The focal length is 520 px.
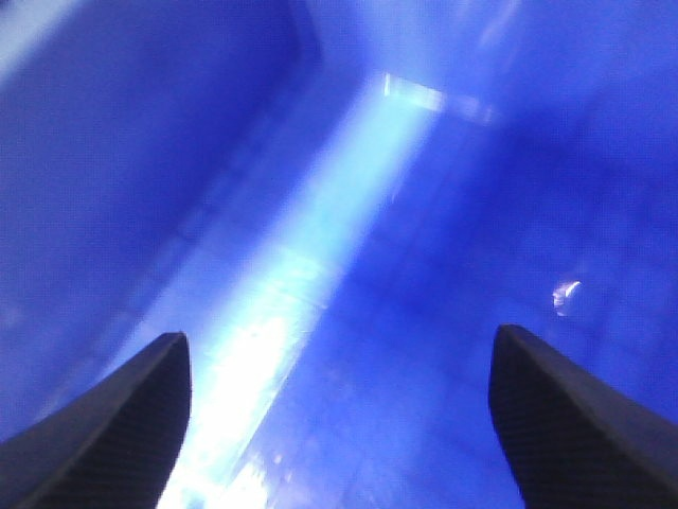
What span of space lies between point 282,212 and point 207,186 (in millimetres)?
57

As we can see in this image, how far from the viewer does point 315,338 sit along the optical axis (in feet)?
1.11

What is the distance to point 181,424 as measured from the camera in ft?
0.39

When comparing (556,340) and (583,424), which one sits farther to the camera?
(556,340)

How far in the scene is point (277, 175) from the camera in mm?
406

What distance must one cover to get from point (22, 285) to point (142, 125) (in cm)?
10.6

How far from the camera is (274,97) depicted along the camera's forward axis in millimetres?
405

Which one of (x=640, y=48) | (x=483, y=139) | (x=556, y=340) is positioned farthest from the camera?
(x=483, y=139)

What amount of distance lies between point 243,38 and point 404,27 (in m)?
0.11

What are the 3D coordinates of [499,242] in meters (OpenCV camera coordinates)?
(0.111, 0.003, 0.359)

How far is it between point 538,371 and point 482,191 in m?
0.30

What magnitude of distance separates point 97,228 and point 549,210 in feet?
0.96

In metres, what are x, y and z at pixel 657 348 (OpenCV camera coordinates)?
(0.186, 0.064, 0.306)

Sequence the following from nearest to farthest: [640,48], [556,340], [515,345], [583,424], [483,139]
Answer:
1. [583,424]
2. [515,345]
3. [640,48]
4. [556,340]
5. [483,139]

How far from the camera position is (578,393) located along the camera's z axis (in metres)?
0.09

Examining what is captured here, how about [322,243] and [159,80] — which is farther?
[322,243]

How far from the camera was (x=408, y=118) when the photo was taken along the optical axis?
1.381 feet

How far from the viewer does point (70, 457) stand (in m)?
0.07

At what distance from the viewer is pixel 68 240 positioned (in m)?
0.29

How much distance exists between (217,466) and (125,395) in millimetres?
240

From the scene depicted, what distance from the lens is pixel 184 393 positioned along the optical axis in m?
0.12

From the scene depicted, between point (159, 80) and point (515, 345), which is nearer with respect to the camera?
point (515, 345)

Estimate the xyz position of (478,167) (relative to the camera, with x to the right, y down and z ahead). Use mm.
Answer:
(105, -53, 392)
